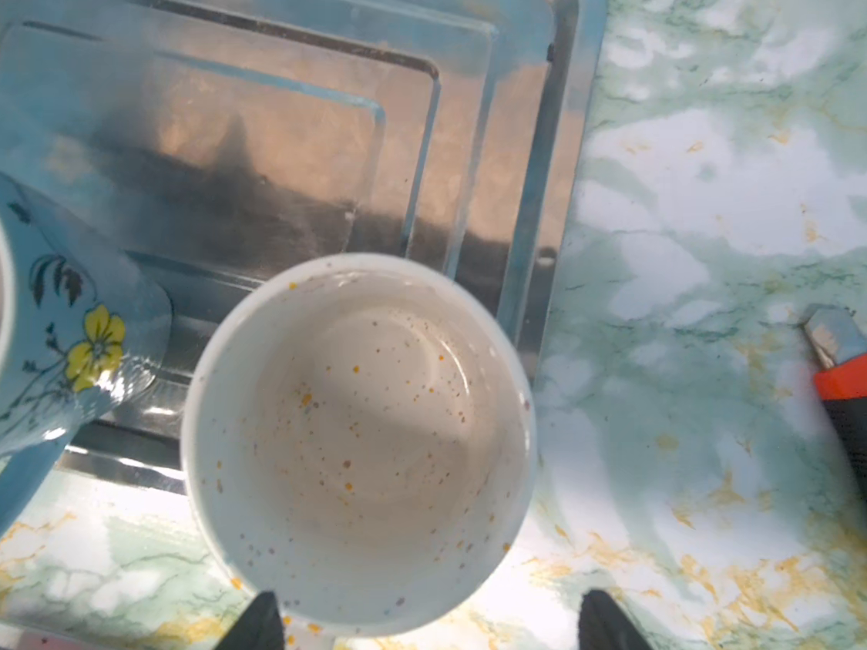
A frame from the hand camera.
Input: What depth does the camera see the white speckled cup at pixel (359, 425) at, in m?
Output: 0.216 meters.
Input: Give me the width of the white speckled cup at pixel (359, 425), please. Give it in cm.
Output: 8.6 centimeters or so.
